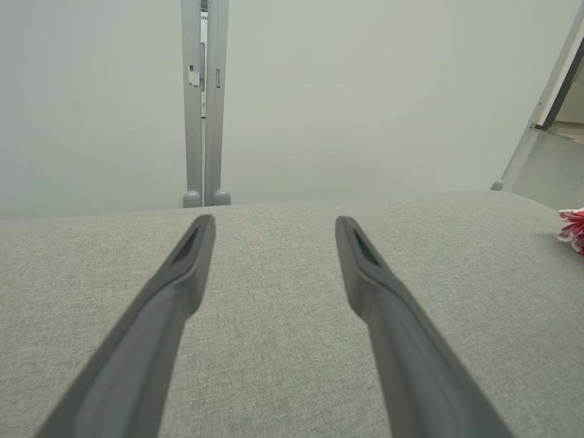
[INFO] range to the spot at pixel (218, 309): 23.2 cm
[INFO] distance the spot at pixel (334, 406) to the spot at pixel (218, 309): 10.3 cm
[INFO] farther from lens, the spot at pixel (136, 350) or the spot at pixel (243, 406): The spot at pixel (243, 406)
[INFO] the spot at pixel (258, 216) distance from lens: 38.0 cm
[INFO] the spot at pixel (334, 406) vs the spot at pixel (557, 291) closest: The spot at pixel (334, 406)
